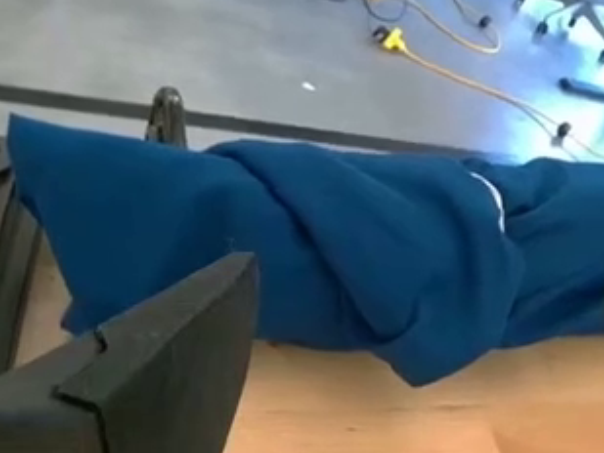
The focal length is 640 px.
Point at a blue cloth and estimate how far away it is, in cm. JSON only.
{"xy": [380, 245], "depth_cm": 23.3}
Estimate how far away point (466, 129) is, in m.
2.297
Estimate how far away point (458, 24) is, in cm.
307.1
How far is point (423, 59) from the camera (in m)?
2.620
